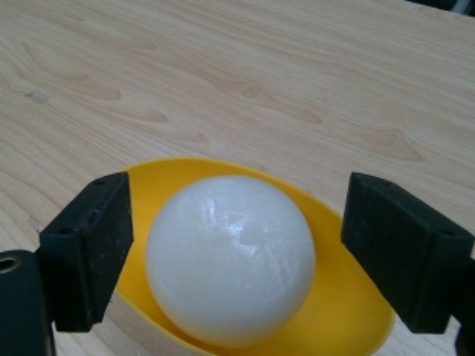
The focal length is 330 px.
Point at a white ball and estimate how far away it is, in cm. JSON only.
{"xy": [229, 258], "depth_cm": 11.7}
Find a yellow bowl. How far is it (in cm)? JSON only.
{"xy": [338, 329], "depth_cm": 12.3}
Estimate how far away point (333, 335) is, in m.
0.12
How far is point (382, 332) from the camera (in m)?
0.11
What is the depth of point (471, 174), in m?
0.20
